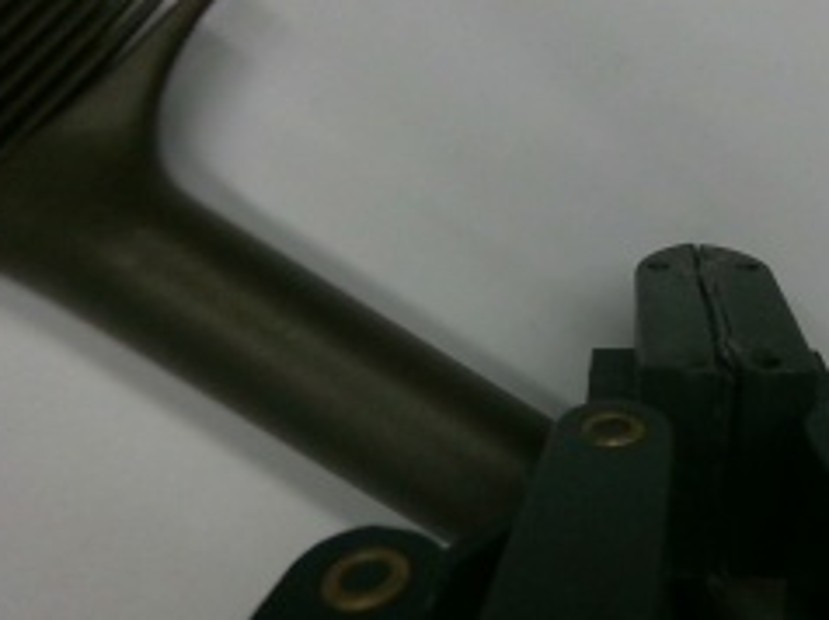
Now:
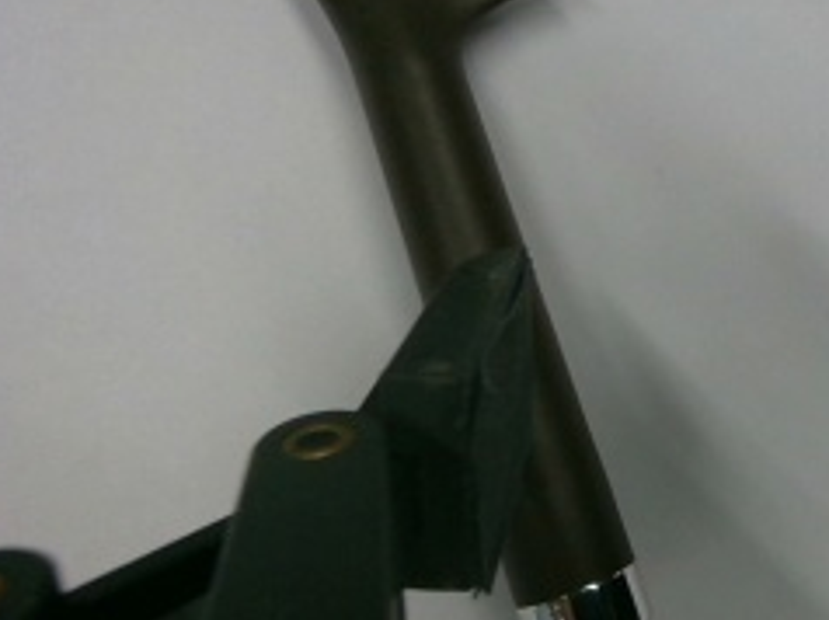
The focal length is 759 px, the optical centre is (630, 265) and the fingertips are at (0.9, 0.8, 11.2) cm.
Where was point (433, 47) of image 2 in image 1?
[135, 196]
